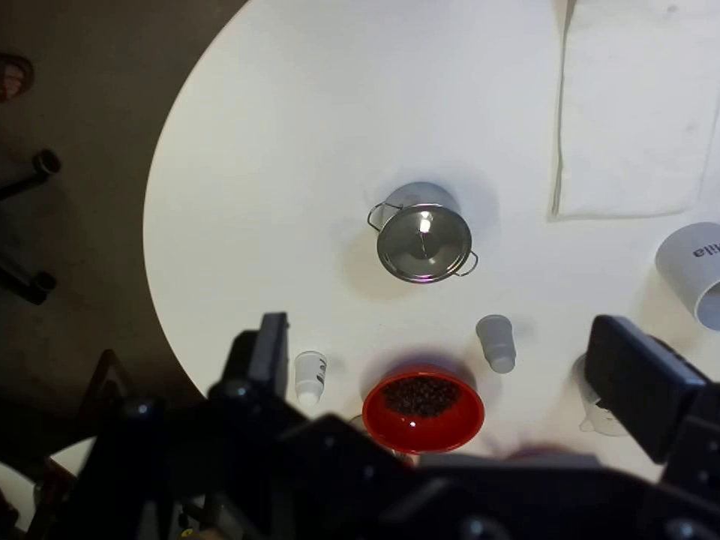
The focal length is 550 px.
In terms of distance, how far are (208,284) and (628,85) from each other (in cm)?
54.0

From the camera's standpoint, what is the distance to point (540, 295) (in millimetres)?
702

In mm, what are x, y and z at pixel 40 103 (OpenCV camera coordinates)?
(-844, -441, 1414)

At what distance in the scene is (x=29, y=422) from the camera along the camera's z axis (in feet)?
7.00

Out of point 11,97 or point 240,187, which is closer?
point 240,187

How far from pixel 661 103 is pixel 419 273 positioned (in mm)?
290

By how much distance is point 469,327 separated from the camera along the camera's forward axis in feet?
2.43

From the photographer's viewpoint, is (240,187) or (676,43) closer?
(676,43)

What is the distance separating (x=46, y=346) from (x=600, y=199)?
1.96 meters

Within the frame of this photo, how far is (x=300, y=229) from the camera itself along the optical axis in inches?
26.37

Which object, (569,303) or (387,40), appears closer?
(387,40)

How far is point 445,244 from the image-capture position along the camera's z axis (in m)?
0.58

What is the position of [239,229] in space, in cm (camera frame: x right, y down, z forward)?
(-15.0, -5.0, 67.9)

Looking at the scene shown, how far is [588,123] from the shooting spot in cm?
57.2

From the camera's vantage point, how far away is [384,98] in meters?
0.57

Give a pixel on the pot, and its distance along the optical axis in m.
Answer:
[424, 244], 0.585 m

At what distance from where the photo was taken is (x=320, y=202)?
0.65m

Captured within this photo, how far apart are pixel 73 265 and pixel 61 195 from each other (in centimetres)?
26.0
